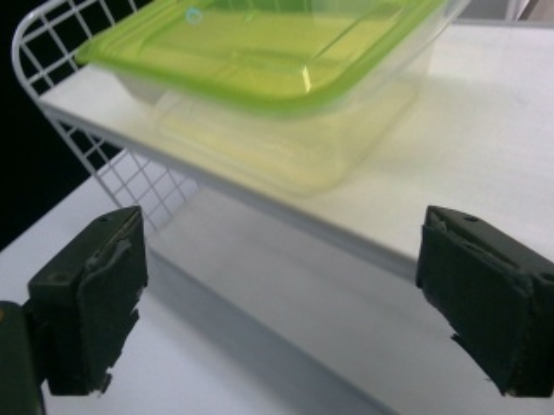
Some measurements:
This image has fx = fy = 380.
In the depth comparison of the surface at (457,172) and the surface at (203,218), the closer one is the surface at (457,172).
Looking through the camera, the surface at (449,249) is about 86 mm away.
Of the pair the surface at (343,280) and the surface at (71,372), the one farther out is the surface at (343,280).
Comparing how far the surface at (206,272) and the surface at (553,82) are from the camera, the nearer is the surface at (553,82).
